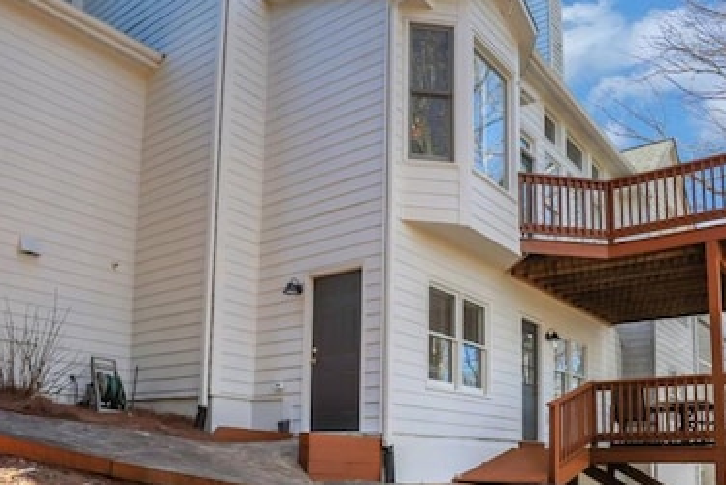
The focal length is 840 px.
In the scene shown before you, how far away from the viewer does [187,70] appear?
11.2 metres

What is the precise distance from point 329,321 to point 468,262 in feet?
7.43

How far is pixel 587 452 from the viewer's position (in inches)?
409

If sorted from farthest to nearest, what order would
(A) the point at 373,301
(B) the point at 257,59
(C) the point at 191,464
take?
(B) the point at 257,59, (A) the point at 373,301, (C) the point at 191,464

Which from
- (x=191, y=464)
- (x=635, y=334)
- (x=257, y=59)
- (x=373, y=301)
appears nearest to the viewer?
(x=191, y=464)

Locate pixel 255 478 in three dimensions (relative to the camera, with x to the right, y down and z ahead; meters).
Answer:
(-0.88, 1.92, 6.89)

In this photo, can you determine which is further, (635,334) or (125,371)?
(635,334)

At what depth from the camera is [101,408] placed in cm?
998

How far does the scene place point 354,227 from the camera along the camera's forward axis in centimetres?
977

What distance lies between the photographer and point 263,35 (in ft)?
37.1

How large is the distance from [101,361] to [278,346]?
2277mm

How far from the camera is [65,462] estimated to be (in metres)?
5.86

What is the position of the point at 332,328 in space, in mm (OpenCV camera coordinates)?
(-347, 1002, 9781)

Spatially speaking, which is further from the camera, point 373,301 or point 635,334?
point 635,334

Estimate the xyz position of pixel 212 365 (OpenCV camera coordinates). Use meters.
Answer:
(-1.74, 1.43, 9.79)

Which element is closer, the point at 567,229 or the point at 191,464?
the point at 191,464

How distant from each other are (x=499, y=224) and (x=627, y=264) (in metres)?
2.31

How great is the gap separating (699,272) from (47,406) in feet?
29.3

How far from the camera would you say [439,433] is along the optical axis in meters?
10.0

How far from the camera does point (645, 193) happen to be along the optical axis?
11.1 metres

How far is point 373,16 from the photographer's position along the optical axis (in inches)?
403

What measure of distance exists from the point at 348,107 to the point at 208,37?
221 cm

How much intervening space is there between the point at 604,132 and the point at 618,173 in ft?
8.25
